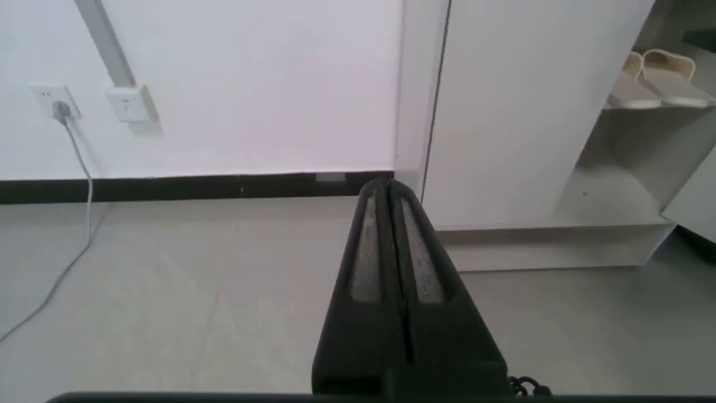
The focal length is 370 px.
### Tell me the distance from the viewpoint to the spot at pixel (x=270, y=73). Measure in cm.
73.1

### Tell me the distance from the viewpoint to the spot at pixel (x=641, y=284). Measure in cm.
74.4

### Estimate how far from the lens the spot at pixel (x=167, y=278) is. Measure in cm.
75.0

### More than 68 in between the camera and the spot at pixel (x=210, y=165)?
no

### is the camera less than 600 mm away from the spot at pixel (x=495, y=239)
no

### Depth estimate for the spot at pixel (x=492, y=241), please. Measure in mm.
779

